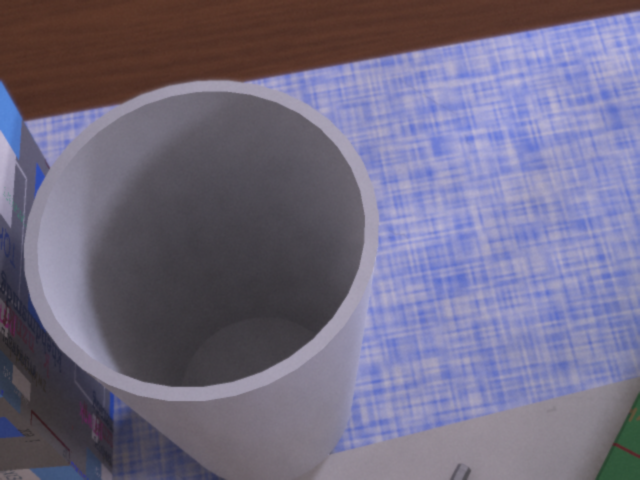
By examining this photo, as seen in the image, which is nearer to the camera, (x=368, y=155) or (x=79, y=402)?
(x=79, y=402)

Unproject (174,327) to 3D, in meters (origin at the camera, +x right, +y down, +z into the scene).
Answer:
(-0.042, 0.025, 0.340)

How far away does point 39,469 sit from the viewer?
0.306 metres

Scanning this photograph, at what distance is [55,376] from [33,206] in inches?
2.18

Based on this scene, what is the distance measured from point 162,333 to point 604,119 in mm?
163

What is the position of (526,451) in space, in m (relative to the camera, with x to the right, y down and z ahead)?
(0.060, 0.061, 0.342)

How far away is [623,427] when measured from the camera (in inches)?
11.93

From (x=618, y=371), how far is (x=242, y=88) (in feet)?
0.502

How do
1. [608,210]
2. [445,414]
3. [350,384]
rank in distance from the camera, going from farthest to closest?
[608,210] > [445,414] > [350,384]

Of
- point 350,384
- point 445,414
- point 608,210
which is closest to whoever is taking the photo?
point 350,384

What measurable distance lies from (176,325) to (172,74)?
100.2 centimetres

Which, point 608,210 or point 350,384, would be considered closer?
point 350,384

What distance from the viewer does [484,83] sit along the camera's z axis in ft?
1.313

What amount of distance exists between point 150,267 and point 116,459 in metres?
0.070

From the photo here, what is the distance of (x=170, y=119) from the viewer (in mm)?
278

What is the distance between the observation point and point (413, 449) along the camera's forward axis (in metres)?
0.345

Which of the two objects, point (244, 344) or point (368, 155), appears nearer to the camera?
point (244, 344)

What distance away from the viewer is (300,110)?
267 mm

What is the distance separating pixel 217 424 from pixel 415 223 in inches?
5.43

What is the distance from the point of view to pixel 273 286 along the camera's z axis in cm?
34.5

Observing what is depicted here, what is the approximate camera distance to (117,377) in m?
0.242

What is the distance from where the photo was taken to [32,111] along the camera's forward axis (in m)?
1.307

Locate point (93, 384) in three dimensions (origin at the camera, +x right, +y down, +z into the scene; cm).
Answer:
(-6.4, 4.1, 33.6)
